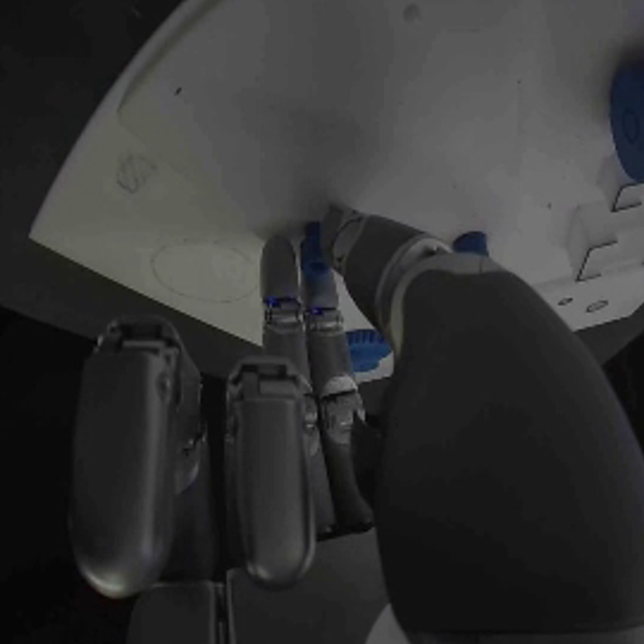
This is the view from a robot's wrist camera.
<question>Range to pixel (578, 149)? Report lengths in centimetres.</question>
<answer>9.9 centimetres.</answer>
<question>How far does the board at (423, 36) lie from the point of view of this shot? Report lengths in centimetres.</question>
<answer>It's roughly 6.6 centimetres from the lens.</answer>
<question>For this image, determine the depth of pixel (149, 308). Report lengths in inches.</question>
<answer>Somewhere near 8.6 inches.</answer>
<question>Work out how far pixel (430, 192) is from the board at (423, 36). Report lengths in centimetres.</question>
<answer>It comes to 5.3 centimetres.</answer>
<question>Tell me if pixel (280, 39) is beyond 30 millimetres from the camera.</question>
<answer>Yep</answer>
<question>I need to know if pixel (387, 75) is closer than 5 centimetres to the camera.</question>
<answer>Nope</answer>
